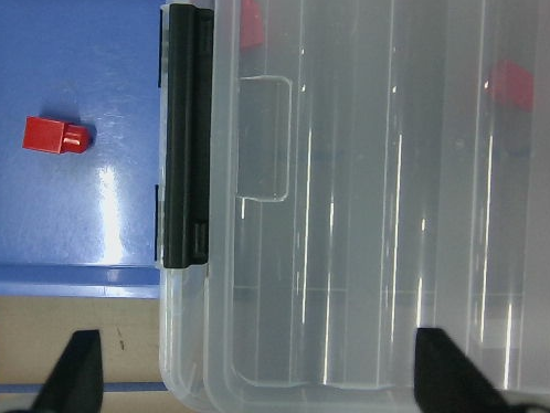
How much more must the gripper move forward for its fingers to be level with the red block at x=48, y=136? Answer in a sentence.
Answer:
For the fingertips to be even with the red block at x=48, y=136, the arm must advance 33.1 centimetres.
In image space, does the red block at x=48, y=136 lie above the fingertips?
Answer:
Yes.
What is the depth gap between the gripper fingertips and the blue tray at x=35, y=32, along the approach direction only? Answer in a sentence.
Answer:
The blue tray at x=35, y=32 lies ahead of the gripper tips, along the gripper axis, by 36.8 centimetres.
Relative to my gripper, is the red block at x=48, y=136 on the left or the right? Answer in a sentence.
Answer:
To line up with the red block at x=48, y=136, the gripper must shift left.
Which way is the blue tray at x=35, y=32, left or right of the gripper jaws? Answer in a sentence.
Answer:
Relative to the gripper, the blue tray at x=35, y=32 is on the left.
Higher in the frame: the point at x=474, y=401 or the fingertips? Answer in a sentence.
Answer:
The fingertips are higher in the frame.
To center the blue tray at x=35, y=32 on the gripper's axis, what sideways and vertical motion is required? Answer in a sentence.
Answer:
Aligning the claw with the blue tray at x=35, y=32 in the gripper's frame takes 19.9 centimetres left and 13.7 centimetres up.
